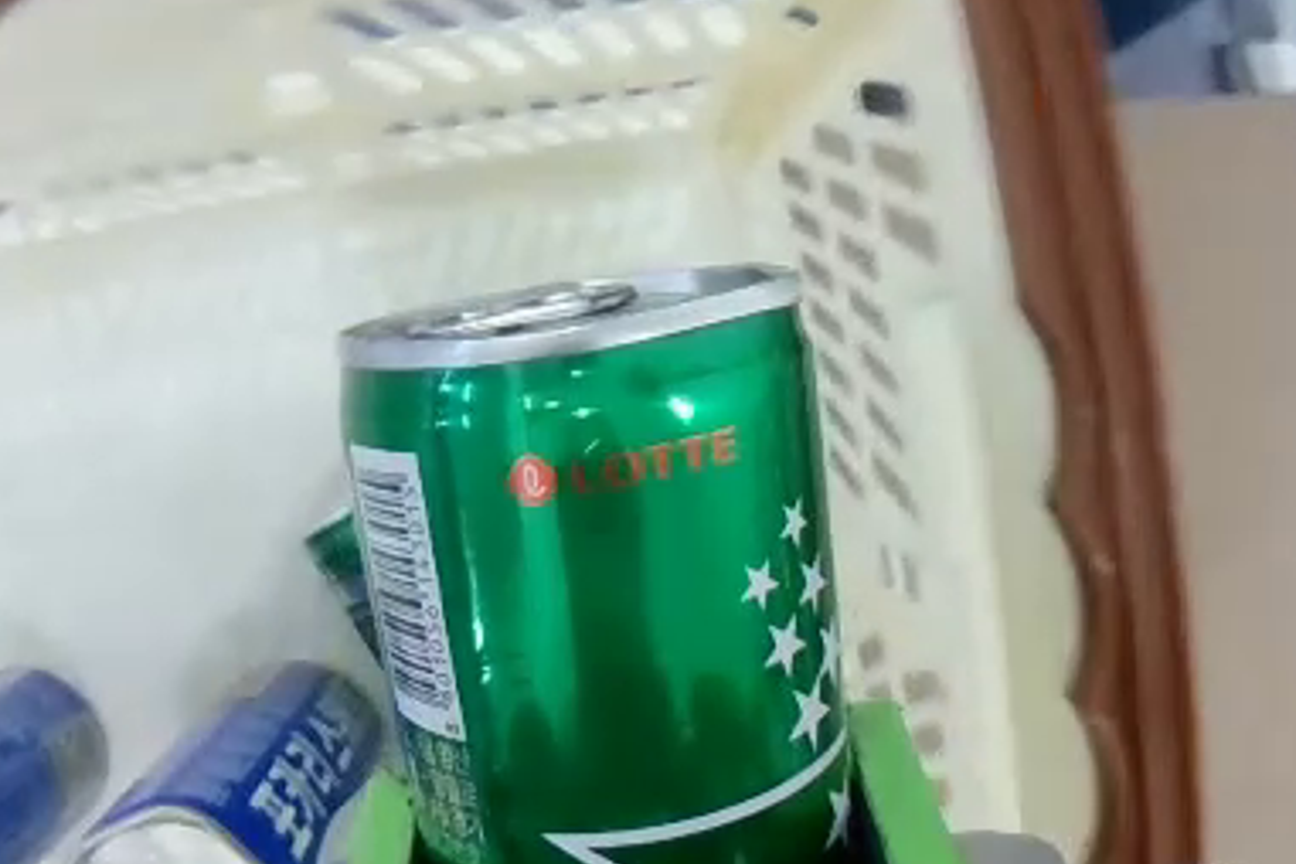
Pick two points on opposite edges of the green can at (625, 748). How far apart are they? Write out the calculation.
Real span ≈ 4.4 cm
Opposite edges: (405, 773), (844, 725)
Apparent span = √((844 - 405)² + (773 - 725)²) = 442 px
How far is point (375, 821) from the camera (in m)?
0.13
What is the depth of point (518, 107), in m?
0.28
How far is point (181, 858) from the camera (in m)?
0.21
